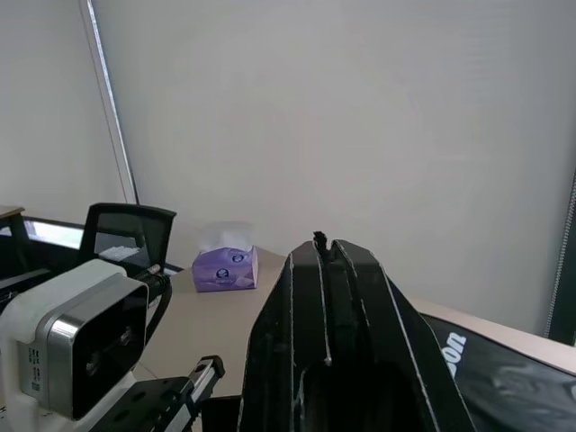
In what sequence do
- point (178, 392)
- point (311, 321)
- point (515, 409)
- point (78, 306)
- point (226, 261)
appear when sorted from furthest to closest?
point (226, 261), point (515, 409), point (178, 392), point (78, 306), point (311, 321)

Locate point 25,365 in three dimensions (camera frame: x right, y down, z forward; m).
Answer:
(-0.090, 0.052, 0.120)

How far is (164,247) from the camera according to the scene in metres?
0.980

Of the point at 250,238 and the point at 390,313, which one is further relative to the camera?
the point at 250,238

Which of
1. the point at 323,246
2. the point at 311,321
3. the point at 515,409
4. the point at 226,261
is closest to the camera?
the point at 311,321

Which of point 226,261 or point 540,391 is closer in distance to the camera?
point 540,391

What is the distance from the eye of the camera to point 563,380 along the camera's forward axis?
14.99 inches

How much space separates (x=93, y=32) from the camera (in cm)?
110.4

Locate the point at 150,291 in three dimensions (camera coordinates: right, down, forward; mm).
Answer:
(-61, 34, 159)

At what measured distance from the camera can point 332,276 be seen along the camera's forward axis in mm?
75

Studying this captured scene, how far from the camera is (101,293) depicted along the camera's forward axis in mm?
132

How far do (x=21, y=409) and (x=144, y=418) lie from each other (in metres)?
0.043

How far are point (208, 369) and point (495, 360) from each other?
37.2cm

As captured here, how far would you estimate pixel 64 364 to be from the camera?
11.6 cm

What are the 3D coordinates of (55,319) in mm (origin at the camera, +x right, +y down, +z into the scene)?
(-76, 34, 116)

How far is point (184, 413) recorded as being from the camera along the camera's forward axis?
0.510 feet

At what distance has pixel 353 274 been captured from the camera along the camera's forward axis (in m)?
0.073

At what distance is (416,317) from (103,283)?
0.121 m

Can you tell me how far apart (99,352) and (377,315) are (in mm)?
110

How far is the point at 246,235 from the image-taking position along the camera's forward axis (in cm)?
67.8

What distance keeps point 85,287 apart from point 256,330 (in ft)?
0.320

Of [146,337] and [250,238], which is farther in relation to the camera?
[250,238]

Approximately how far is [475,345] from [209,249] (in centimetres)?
46.7
